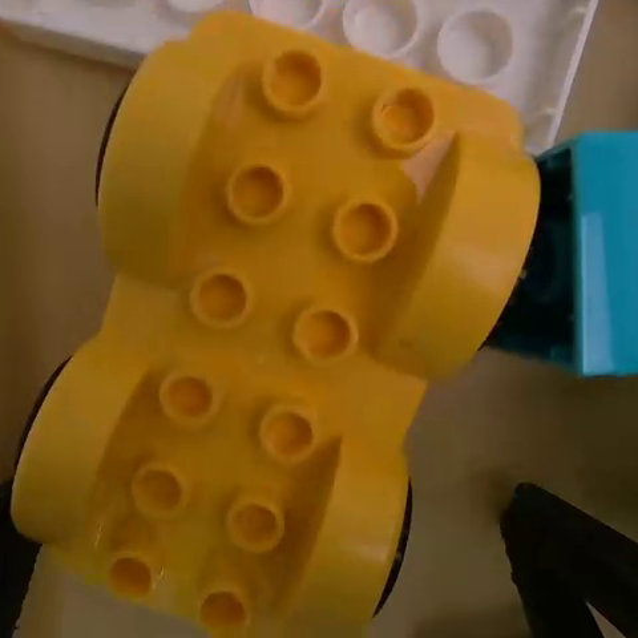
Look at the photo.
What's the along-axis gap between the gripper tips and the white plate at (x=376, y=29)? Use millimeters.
It's 30 millimetres.

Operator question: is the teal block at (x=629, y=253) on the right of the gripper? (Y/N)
Y

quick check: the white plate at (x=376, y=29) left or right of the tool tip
The answer is right.

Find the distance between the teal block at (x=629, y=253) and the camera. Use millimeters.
About 70 millimetres from the camera.

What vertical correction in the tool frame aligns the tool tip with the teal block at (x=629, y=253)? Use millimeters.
It's 51 millimetres up.

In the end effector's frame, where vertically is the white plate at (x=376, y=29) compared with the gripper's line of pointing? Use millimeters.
Shift 79 millimetres up to line up.

